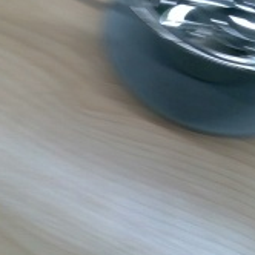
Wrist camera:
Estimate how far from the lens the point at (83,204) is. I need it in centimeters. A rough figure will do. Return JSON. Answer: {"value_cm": 17}
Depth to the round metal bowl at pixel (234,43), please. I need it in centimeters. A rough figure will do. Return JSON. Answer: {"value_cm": 23}
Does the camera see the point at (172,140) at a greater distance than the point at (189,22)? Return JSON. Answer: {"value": false}
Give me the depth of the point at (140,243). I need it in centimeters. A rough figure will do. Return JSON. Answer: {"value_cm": 16}
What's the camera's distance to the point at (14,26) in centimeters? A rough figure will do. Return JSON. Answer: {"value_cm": 23}
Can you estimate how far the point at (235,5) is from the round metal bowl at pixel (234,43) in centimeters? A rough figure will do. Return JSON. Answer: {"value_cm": 3}
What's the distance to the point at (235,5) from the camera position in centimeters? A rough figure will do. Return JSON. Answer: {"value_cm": 24}
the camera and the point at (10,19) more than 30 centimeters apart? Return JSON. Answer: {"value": false}
